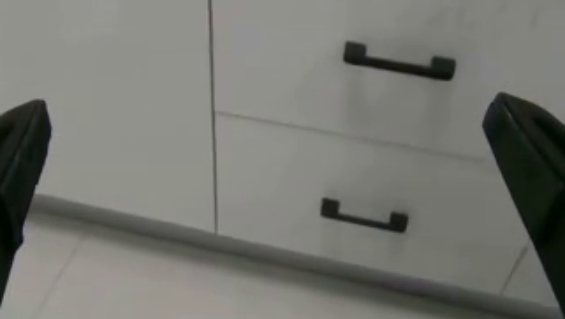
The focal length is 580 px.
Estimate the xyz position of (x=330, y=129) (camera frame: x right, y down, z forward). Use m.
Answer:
(0.047, -0.029, 0.592)

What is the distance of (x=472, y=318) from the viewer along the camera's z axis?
78.6 cm

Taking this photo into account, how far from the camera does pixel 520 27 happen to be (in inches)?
18.99

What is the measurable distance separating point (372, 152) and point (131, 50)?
0.268m

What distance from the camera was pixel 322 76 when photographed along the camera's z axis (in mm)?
553

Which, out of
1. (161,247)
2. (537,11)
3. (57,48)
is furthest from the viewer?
(161,247)

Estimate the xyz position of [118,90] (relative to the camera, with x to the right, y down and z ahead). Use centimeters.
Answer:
(-18.1, -7.5, 62.4)

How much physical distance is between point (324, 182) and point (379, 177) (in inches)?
2.38

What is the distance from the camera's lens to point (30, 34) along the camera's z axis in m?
0.602

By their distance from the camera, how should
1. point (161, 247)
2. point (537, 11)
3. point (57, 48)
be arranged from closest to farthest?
point (537, 11)
point (57, 48)
point (161, 247)

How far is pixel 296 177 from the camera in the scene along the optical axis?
0.645 meters

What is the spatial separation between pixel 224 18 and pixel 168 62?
3.34 inches

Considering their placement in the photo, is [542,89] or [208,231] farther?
[208,231]

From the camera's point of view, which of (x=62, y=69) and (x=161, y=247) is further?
(x=161, y=247)

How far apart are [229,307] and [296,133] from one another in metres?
0.290

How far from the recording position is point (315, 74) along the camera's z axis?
55.4cm

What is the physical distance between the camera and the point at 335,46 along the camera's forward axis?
0.529m

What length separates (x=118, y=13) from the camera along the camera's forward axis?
1.834 feet

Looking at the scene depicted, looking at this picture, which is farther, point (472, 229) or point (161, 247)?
point (161, 247)

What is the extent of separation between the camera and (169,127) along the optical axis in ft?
2.102

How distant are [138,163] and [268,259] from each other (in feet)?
0.788

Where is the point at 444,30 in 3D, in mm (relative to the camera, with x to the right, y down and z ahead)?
(135, -107, 497)

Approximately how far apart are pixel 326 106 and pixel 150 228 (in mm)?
372
